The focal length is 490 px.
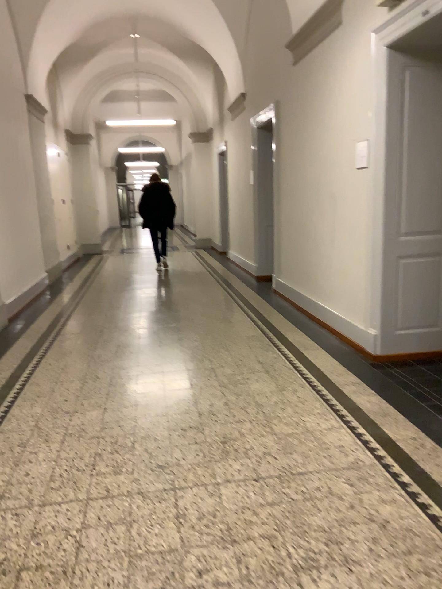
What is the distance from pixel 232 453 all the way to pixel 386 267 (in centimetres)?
199

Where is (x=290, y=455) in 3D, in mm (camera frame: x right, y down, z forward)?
(364, 871, 2547)

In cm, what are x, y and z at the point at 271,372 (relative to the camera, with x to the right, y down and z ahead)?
(39, 65, 373)

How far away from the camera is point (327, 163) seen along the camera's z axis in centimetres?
459

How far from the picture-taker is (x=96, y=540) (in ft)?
6.41

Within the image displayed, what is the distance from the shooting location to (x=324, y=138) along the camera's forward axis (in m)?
4.60

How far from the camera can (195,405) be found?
320 centimetres

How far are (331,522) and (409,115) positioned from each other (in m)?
2.92

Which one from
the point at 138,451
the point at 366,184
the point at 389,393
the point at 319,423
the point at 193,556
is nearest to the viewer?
the point at 193,556

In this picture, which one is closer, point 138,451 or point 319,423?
point 138,451

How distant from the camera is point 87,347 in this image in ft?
14.6

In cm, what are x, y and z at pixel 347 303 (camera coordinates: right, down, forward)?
(116, 14, 447)

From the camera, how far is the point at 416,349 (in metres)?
3.90

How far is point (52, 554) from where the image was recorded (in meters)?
1.89

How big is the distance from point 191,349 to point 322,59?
9.67ft

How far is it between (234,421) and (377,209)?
1930mm

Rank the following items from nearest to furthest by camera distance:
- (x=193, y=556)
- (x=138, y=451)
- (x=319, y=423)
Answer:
(x=193, y=556), (x=138, y=451), (x=319, y=423)

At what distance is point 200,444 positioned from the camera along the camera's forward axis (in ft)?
8.84

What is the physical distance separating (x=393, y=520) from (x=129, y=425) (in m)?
1.57

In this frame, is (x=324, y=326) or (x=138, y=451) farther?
(x=324, y=326)

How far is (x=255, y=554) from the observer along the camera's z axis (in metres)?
1.85

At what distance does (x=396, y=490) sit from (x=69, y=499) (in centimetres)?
149
